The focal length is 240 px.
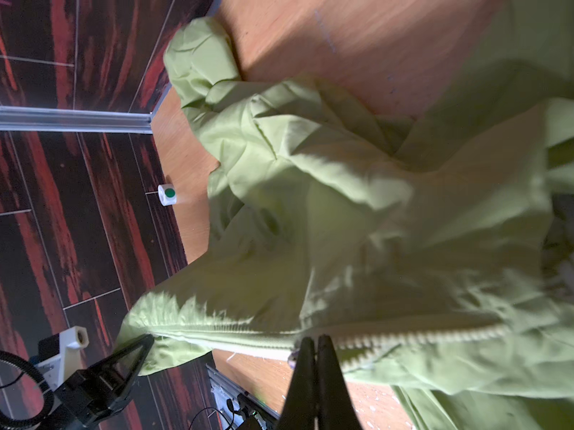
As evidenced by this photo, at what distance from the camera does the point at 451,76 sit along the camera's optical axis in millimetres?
174

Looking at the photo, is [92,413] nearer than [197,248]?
Yes

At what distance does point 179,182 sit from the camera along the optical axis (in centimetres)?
66.3

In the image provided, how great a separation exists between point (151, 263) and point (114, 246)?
0.335 ft

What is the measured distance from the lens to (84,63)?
1.663ft

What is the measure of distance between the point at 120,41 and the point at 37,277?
0.528 m

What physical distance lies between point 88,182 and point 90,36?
377 millimetres

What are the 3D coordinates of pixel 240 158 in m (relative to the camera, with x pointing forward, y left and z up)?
(0.324, 0.059, 0.069)

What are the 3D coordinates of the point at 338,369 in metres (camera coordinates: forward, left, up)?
(0.073, -0.016, -0.045)

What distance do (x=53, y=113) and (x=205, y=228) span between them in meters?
0.457

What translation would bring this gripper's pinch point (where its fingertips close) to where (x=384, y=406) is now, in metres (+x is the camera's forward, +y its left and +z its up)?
(0.205, -0.116, -0.183)

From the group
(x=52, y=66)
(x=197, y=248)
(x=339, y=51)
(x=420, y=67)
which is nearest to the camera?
(x=420, y=67)

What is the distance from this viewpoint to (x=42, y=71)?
50.7cm

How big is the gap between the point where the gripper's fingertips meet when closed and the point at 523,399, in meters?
0.195

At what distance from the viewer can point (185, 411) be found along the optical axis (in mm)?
773

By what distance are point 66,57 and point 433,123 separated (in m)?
0.624

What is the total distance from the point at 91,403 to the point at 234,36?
525mm

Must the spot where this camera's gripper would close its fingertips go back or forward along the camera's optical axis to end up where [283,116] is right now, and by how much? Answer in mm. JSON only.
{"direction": "forward", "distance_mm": 131}

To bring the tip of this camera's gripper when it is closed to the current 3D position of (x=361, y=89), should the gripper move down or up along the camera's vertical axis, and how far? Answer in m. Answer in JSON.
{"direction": "up", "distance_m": 0.168}

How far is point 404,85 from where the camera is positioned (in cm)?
20.2

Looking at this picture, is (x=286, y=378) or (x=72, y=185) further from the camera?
(x=72, y=185)

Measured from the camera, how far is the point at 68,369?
393 mm

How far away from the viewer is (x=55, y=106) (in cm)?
63.5

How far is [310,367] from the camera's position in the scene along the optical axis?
72 mm

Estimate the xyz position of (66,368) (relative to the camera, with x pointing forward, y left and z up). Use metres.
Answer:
(0.390, 0.316, -0.208)

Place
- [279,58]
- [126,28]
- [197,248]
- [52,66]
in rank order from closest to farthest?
[279,58], [126,28], [52,66], [197,248]
